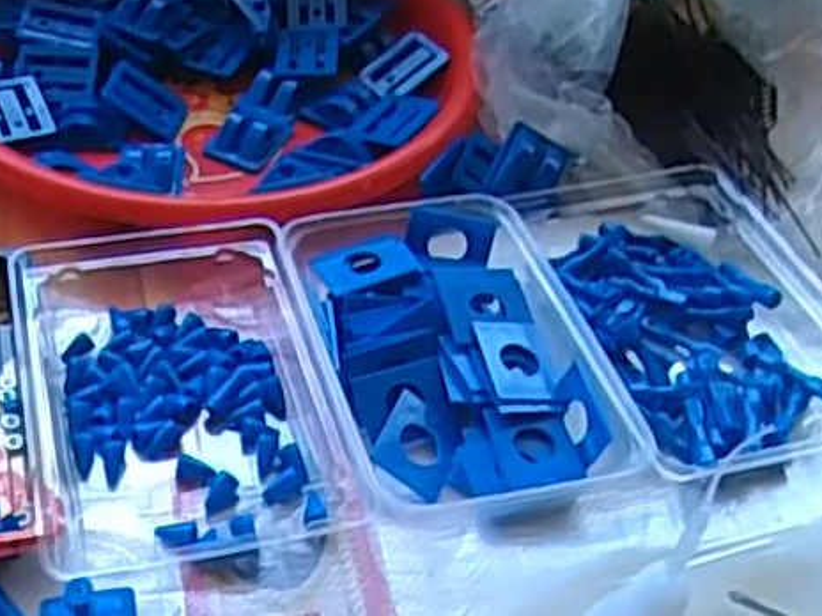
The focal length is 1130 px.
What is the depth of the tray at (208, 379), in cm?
46.9
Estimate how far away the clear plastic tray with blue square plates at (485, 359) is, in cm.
47.8
